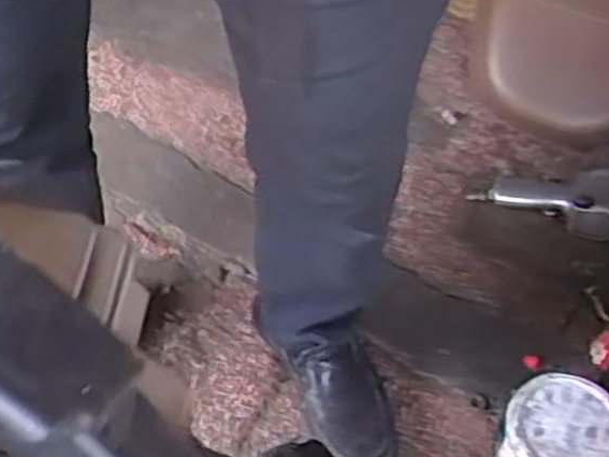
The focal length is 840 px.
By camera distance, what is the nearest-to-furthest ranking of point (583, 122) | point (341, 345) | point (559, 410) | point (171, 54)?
point (559, 410), point (341, 345), point (583, 122), point (171, 54)

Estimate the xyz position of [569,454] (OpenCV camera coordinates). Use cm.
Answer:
(25.8, 22.0, 85.1)

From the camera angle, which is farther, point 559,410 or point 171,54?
point 171,54

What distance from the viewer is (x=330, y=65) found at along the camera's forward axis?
0.552 metres

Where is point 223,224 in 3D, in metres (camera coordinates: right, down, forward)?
(-0.107, -0.006, 1.109)

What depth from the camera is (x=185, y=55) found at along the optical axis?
1332 mm

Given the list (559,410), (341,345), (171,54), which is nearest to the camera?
(559,410)

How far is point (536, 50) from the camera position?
1295 mm

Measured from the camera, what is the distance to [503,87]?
127.7cm

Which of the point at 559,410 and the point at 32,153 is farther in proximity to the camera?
the point at 559,410

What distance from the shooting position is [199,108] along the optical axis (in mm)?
1255

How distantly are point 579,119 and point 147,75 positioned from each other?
0.645 metres

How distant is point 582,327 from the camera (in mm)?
1000

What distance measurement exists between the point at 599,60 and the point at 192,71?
0.612 meters

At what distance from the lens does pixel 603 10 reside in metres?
1.182

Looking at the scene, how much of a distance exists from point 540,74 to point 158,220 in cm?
60.9

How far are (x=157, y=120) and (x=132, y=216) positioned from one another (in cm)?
18.8

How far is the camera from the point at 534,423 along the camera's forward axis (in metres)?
0.884

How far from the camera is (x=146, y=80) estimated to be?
1.284 m

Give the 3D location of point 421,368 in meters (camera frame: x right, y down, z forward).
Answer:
(0.135, 0.161, 0.992)

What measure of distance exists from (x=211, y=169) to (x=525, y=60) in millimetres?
510

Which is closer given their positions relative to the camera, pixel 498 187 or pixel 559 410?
pixel 559 410

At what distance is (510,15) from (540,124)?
0.210m
